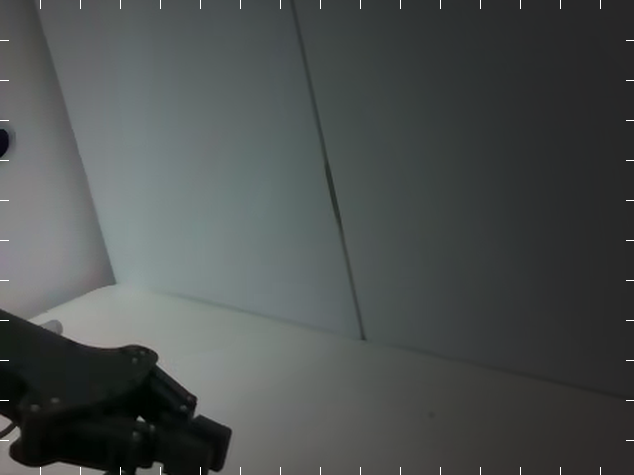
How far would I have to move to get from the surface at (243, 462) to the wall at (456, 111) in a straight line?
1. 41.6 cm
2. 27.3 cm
2. 27.3 cm
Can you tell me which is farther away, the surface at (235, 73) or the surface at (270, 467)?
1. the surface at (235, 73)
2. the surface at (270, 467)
1. the surface at (235, 73)
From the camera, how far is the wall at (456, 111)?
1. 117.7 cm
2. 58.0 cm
2. 58.0 cm
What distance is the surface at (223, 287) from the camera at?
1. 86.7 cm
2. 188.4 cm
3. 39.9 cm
1. 86.7 cm
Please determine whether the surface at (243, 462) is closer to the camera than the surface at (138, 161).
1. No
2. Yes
2. Yes
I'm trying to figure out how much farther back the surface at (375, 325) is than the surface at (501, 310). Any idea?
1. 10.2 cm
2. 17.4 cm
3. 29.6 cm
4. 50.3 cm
1. 10.2 cm
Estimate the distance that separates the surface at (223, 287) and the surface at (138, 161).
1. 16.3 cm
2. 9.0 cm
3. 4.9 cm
1. 16.3 cm
